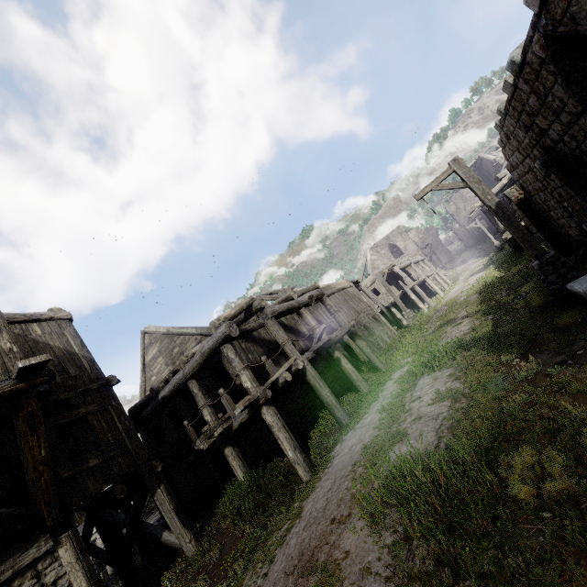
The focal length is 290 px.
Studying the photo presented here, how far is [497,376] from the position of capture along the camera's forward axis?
19.9 ft

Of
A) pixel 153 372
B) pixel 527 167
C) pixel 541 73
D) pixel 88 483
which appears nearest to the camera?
pixel 541 73

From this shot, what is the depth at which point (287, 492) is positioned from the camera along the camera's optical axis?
7539 millimetres

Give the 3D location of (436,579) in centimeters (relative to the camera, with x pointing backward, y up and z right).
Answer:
(-300, -292, 146)

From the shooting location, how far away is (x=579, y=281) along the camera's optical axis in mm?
6227

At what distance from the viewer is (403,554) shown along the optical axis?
3.43 meters

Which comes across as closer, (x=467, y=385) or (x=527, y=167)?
(x=467, y=385)

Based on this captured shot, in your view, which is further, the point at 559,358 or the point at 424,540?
the point at 559,358

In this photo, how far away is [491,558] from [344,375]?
12.3m

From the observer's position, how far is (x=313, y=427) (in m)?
11.6

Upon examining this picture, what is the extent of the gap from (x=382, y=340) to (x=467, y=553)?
18.1 meters

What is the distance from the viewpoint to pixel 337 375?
14.8m

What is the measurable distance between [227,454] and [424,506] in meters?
7.19

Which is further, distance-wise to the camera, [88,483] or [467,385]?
[88,483]

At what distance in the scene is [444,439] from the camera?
4996mm

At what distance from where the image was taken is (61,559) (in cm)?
613

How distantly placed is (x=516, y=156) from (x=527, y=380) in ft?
28.9

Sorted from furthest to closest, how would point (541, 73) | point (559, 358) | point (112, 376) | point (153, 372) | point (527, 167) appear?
point (153, 372), point (527, 167), point (112, 376), point (541, 73), point (559, 358)

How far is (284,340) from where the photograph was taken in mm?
10516

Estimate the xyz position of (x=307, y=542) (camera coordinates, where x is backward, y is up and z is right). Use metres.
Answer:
(-4.92, -4.18, 0.24)

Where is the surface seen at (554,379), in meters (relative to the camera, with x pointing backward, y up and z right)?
(-5.00, -1.46, 4.45)

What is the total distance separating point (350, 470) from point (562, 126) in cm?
934

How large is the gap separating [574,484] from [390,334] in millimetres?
19565
